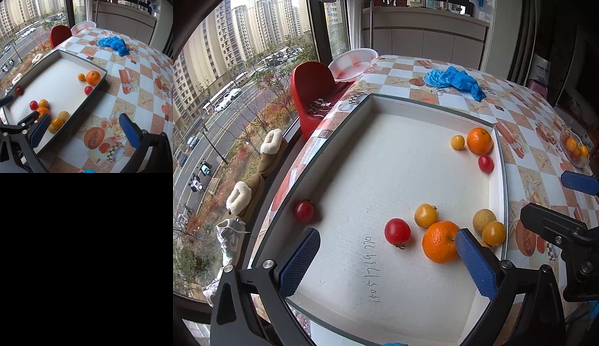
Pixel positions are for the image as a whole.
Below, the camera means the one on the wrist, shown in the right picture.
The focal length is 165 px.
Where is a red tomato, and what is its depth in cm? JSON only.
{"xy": [397, 231], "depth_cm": 13.4}
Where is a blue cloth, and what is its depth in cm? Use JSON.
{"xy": [455, 79], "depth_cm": 32.8}
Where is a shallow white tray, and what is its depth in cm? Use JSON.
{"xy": [428, 106], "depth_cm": 23.1}
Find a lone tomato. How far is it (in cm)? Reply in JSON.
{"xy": [303, 210], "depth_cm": 14.7}
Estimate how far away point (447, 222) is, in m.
0.133
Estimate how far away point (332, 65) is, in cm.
95.6
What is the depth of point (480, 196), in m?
0.176
